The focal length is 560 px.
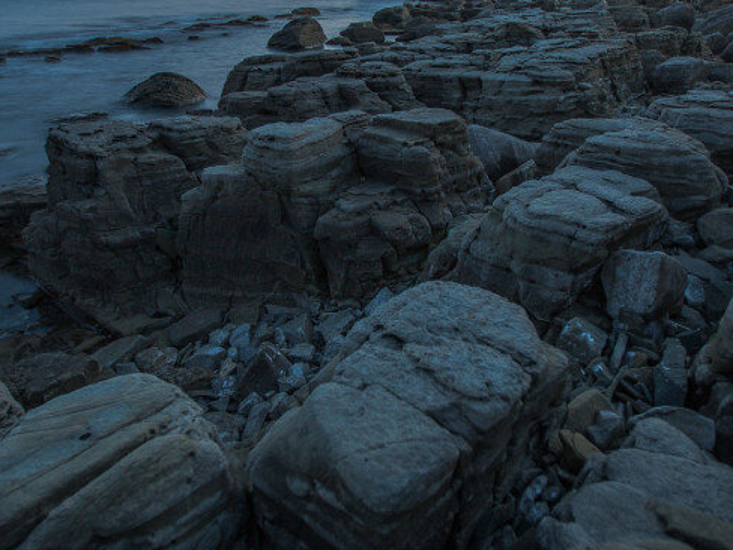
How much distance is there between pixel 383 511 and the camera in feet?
10.1

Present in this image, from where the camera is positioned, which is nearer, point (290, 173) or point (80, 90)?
point (290, 173)

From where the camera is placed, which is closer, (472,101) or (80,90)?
(472,101)

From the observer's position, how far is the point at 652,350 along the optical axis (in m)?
5.38

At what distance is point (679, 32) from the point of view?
64.3 feet

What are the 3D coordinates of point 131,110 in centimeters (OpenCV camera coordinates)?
(-1131, -799, 2626)

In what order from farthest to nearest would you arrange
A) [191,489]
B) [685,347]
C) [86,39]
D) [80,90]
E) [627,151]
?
[86,39] > [80,90] > [627,151] > [685,347] > [191,489]

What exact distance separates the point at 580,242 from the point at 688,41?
18.5 metres

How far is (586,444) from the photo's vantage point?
414cm

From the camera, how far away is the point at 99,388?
454 cm

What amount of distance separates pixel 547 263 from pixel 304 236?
3993 millimetres

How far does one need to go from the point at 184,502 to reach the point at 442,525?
1.60 metres

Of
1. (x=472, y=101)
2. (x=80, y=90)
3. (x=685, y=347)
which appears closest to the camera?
(x=685, y=347)

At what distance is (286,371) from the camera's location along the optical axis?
7.02 metres

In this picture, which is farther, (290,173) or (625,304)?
(290,173)

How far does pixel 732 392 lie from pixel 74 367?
728cm

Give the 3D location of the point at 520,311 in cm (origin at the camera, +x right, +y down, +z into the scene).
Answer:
(130, 29, 471)

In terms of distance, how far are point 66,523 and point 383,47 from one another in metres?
22.7

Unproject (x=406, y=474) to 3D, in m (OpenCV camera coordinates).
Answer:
(0.22, 1.09, 3.19)

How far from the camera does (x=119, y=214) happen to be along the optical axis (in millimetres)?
9787

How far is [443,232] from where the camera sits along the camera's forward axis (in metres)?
8.93

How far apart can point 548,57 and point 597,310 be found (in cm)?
1037

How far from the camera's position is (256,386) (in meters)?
6.84
